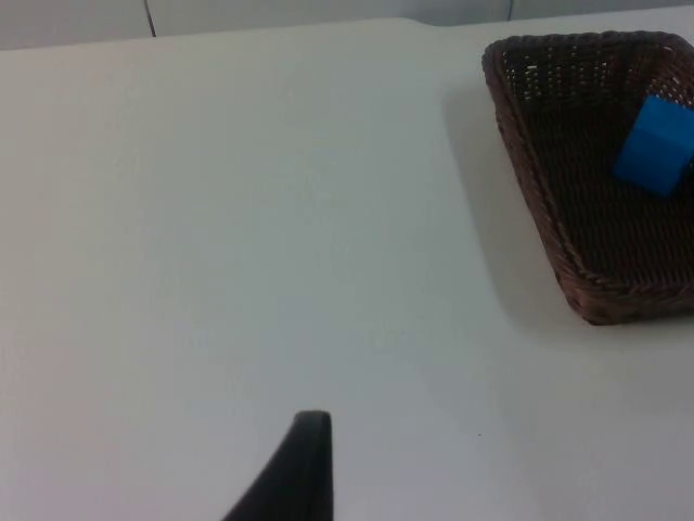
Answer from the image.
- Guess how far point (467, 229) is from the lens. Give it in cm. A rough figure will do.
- Approximately 54 centimetres.
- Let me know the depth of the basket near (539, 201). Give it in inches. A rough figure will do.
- Approximately 18 inches.
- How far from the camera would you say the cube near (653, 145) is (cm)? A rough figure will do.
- Approximately 51 centimetres.
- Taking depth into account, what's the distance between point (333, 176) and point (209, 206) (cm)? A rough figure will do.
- Approximately 11 centimetres.
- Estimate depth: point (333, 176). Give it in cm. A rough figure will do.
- Approximately 58 centimetres.
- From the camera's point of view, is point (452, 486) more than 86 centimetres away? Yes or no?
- No.
